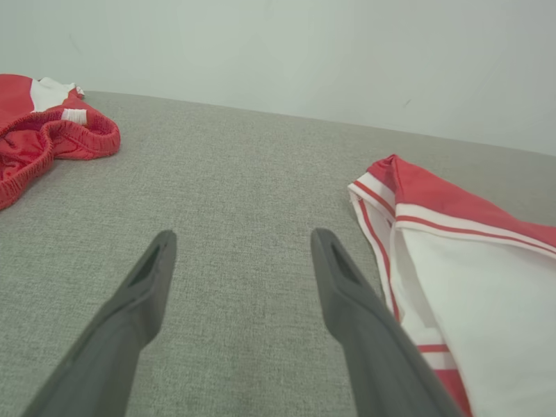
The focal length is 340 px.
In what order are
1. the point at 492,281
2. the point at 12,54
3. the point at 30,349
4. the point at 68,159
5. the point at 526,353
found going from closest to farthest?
the point at 30,349 → the point at 526,353 → the point at 492,281 → the point at 68,159 → the point at 12,54

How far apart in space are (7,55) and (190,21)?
0.32 m

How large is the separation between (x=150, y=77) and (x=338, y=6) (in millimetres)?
322

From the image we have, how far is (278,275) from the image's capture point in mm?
210

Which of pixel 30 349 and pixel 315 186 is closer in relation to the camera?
pixel 30 349

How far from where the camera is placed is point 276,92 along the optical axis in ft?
1.98

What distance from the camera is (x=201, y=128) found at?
1.179ft

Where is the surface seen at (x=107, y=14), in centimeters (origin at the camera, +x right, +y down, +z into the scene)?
(-26.8, -30.8, 51.8)

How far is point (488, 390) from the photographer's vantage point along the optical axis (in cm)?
16.4

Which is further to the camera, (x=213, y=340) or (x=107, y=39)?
(x=107, y=39)

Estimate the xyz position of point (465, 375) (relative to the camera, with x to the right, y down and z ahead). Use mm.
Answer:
(91, 81, 166)

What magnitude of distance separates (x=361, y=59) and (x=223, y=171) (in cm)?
40.8

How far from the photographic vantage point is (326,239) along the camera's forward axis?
0.10m

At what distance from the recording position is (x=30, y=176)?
0.23 meters

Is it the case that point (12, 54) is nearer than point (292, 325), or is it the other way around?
point (292, 325)

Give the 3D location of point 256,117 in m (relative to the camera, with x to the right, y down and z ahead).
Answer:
(-0.027, -0.109, 0.413)

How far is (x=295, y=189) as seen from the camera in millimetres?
283

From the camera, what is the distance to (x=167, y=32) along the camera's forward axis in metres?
0.54

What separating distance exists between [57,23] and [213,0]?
0.26m

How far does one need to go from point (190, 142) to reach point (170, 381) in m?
0.23

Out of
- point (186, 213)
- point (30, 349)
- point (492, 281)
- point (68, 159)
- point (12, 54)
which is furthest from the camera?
point (12, 54)

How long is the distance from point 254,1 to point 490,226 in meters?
0.48

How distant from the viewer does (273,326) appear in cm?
18.4
